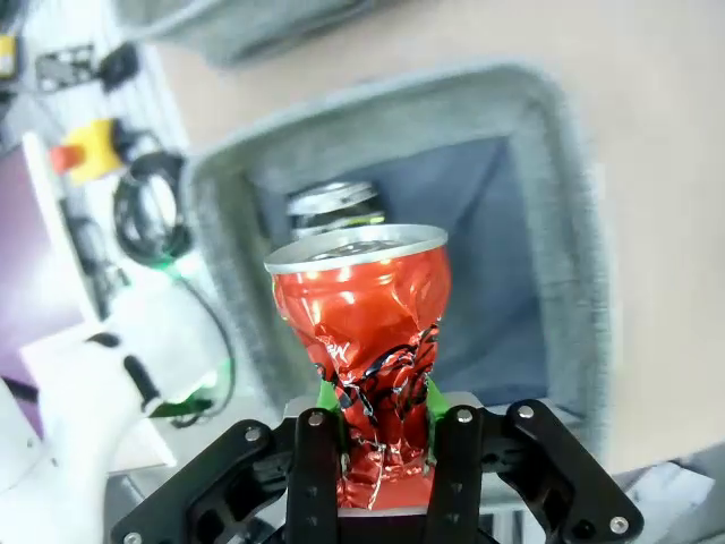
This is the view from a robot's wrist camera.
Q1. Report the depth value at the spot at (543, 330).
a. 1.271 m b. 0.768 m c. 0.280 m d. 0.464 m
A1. c.

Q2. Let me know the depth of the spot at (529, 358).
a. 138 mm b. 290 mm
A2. b.

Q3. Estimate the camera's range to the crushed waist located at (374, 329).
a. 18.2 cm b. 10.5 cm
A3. b.

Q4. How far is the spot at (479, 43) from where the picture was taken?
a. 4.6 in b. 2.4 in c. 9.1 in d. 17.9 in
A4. c.

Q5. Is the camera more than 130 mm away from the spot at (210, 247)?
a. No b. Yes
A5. b.

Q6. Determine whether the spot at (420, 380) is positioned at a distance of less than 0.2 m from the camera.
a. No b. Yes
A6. b.

